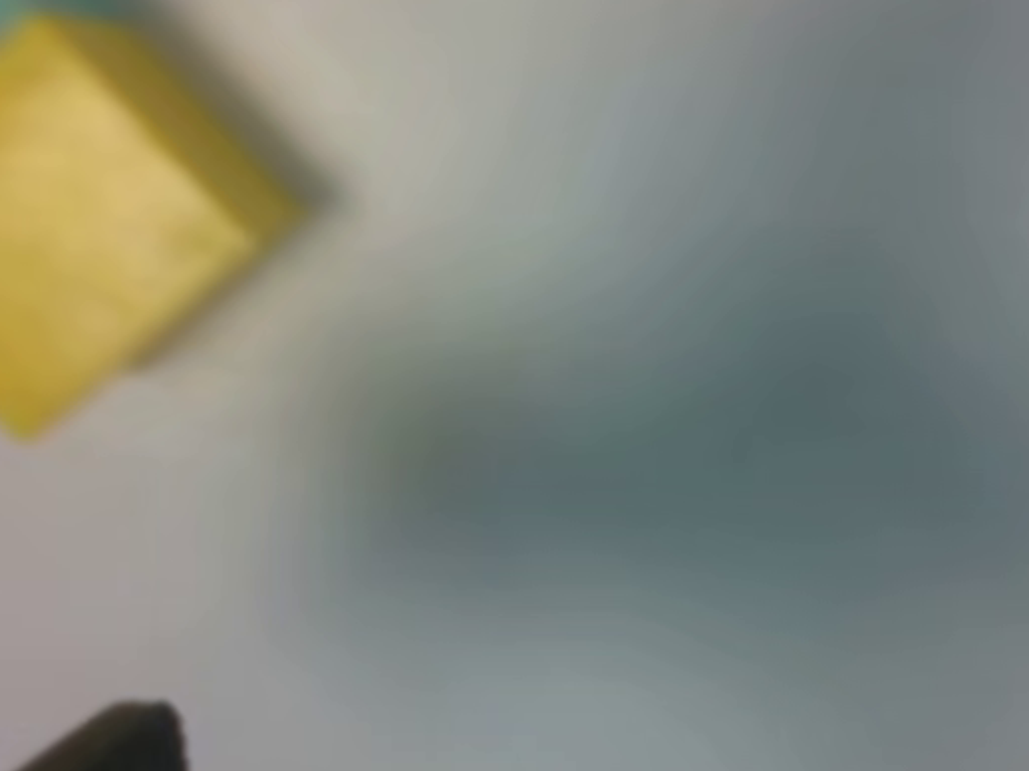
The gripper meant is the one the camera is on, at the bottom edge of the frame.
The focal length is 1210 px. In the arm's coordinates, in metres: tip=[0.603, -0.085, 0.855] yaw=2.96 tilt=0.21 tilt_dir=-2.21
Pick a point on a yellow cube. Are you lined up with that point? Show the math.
Yellow cube: pixel (130, 203)
Going straight down, the gripper lands at: (576, 497)
Gap right in the picture ~ -0.065 m
Gap up in the picture ~ 0.050 m
Picture right, in the arm's axes = (cos(yaw), sin(yaw)) = (cos(2.96), sin(2.96)) = (-0.984, 0.181)
Picture up, in the arm's axes = (-sin(yaw), cos(yaw)) = (-0.181, -0.984)
Move = gap right * picture right + gap up * picture up = -0.065 * (-0.984, 0.181) + 0.050 * (-0.181, -0.984) = (0.055, -0.061) m
Goal = tip + move = (0.603, -0.085) + (0.055, -0.061) = (0.658, -0.146) m
Distance to move = sqrt(0.055**2 + (-0.061)**2) = 0.082 m
Lined up (within 0.02 m)? 0.082 >= 0.02, so no
